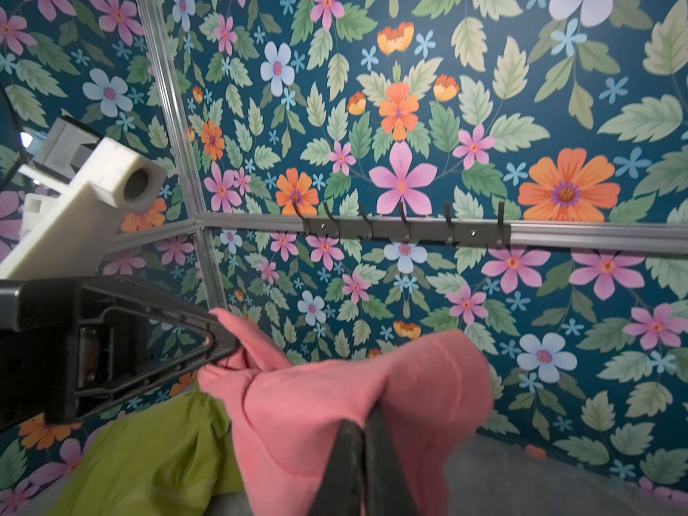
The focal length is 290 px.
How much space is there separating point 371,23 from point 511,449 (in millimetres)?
747

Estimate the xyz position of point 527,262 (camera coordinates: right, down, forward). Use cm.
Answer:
(30.2, 0.7, 45.9)

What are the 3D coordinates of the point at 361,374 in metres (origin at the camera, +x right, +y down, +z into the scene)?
(0.006, 0.034, 0.092)

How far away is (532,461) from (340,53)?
75.9cm

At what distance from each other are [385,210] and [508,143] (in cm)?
22.8

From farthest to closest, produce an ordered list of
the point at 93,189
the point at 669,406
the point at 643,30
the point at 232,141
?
the point at 232,141 > the point at 669,406 > the point at 643,30 > the point at 93,189

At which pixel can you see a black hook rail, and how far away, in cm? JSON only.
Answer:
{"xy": [406, 230], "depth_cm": 50.6}

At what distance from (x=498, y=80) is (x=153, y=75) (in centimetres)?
78.3

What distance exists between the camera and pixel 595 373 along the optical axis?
454 mm

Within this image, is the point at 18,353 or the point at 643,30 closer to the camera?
the point at 18,353

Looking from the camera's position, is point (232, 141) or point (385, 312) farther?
point (232, 141)

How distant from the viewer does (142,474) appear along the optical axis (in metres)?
0.453

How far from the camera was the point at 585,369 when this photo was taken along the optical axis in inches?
18.10

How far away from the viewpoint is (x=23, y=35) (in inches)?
21.70

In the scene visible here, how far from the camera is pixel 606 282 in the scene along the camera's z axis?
1.346 feet

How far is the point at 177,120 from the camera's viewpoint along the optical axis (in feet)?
2.482

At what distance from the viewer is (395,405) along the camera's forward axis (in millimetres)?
88

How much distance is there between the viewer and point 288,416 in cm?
9.8
